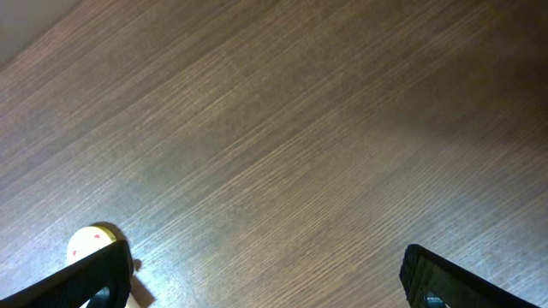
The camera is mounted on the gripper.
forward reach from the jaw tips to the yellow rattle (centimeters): 13.7
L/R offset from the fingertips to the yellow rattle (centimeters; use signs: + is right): -18.0
